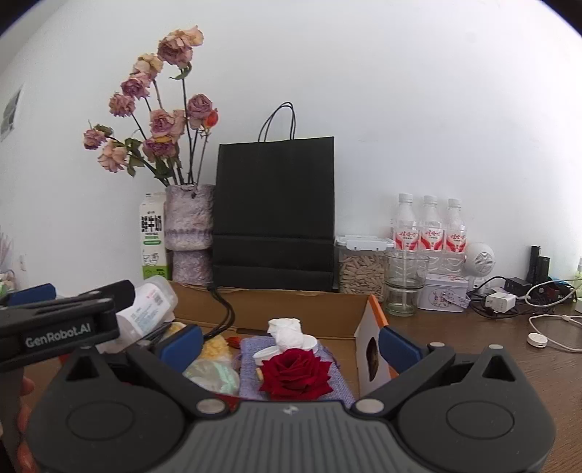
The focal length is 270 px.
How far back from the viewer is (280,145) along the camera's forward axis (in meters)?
0.506

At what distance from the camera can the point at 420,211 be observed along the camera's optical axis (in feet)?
1.788

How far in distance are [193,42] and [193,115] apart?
0.497 ft

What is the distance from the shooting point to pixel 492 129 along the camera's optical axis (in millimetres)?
488

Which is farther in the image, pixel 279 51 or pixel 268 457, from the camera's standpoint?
pixel 279 51

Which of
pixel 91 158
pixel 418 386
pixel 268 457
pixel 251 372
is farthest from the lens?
pixel 91 158

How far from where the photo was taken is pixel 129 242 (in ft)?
2.393

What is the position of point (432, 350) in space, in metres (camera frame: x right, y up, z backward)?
(0.050, -0.031, -0.084)

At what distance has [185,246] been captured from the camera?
1.838ft

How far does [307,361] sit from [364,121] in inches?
22.16

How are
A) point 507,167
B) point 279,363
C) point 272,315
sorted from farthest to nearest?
point 507,167
point 272,315
point 279,363

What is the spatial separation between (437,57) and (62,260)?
57.95 inches

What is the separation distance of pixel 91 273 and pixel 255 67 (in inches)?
34.25

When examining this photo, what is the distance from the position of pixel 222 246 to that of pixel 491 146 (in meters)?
0.702

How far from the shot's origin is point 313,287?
1.738ft

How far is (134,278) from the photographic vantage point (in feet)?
2.458

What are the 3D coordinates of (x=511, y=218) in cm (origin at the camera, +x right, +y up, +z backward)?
(56.7, 11.4, -52.0)

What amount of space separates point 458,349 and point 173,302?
0.374m

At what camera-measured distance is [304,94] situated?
1.855 ft

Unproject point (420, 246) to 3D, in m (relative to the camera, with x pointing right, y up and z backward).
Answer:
(0.277, 0.035, -0.538)

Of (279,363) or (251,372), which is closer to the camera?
(279,363)

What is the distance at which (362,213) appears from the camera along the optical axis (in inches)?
23.48

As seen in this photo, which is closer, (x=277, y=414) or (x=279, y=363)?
(x=277, y=414)
